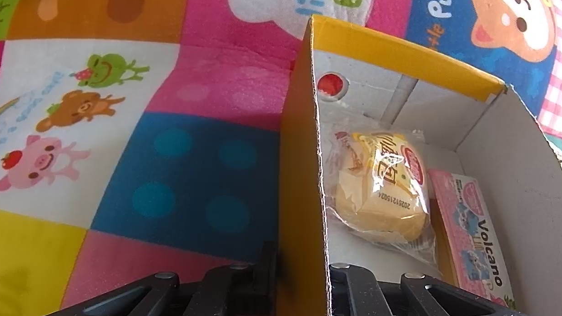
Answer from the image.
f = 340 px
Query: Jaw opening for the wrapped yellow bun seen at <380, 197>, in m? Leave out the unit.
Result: 0.049
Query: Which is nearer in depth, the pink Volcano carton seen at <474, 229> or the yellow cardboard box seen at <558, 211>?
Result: yellow cardboard box
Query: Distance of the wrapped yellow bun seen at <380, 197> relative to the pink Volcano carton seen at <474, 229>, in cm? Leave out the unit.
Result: 7.1
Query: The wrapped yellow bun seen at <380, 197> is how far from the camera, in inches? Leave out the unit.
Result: 6.7
